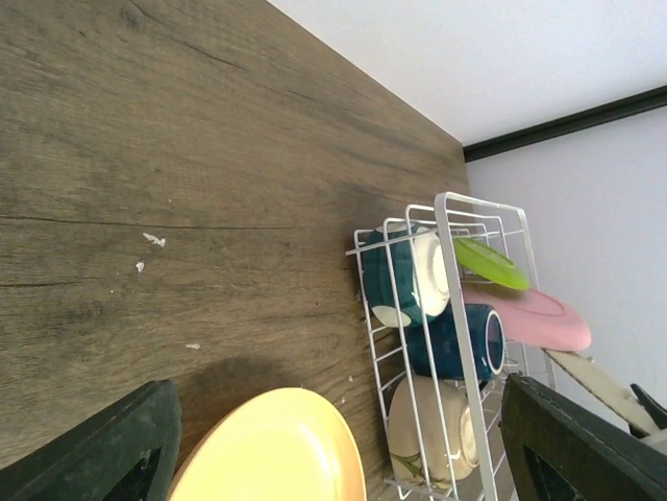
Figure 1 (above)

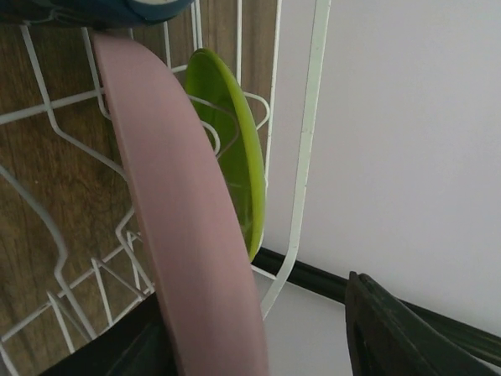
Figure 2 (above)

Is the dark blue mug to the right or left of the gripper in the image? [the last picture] Left.
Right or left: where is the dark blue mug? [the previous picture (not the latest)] Right.
